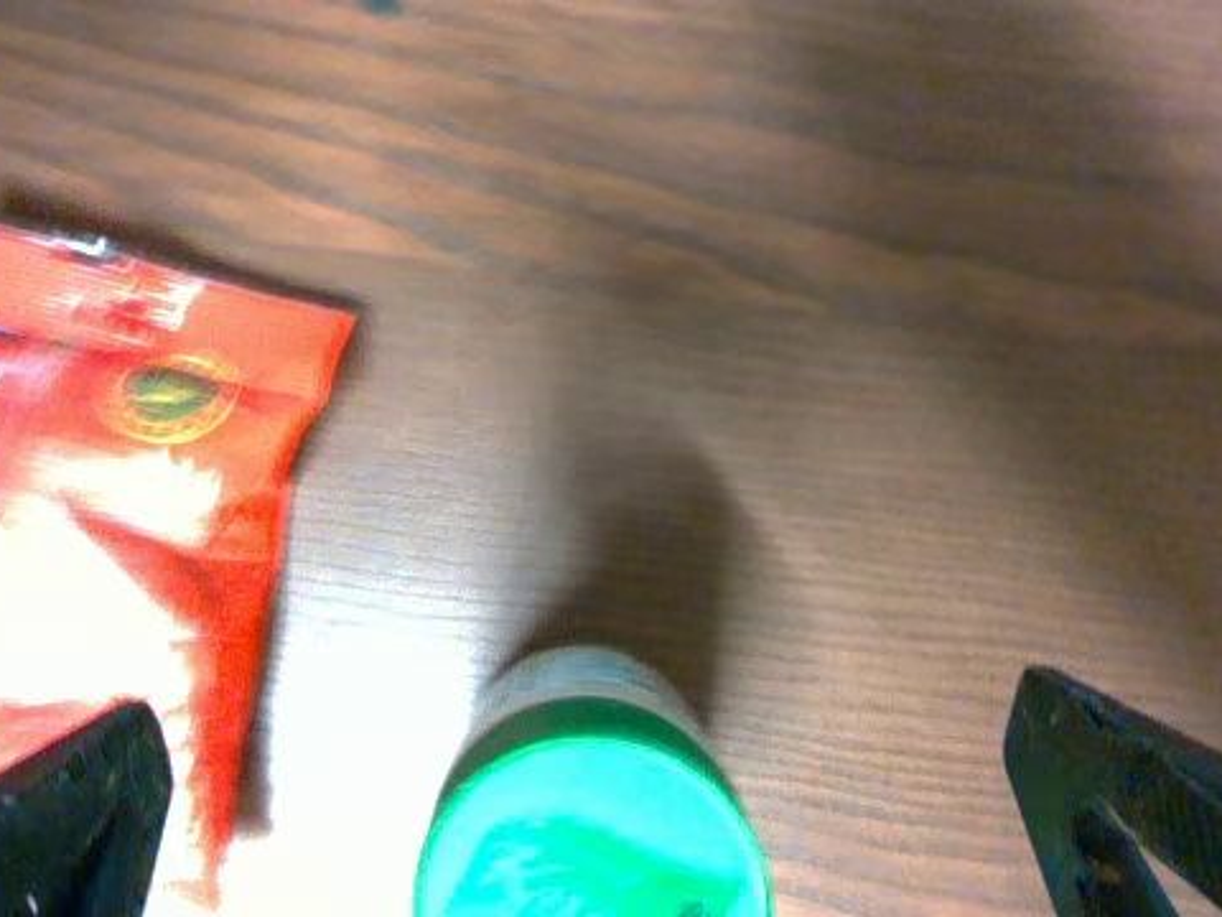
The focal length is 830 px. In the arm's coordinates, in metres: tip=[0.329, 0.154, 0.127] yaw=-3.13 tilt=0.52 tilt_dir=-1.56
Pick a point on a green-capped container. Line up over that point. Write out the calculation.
Green-capped container: at (589, 816)
Spot straight below the gripper: (569, 626)
Offset right in the image ≈ 0.004 m
Offset up in the image ≈ -0.022 m
Image right, in the arm's axes = (cos(yaw), sin(yaw)) = (cos(-3.13), sin(-3.13)) = (-1.000, -0.012)
Image up, in the arm's axes = (-sin(yaw), cos(yaw)) = (0.012, -1.000)
Move = offset right × image right + offset up × image up = 0.004 × (-1.000, -0.012) + (-0.022) × (0.012, -1.000) = (-0.004, 0.022) m
Goal = tip + move = (0.329, 0.154) + (-0.004, 0.022) = (0.325, 0.176) m
Distance to move = √((-0.004)² + 0.022²) = 0.022 m
Lined up before moving (within 0.02 m)? 0.022 ≥ 0.02, so no
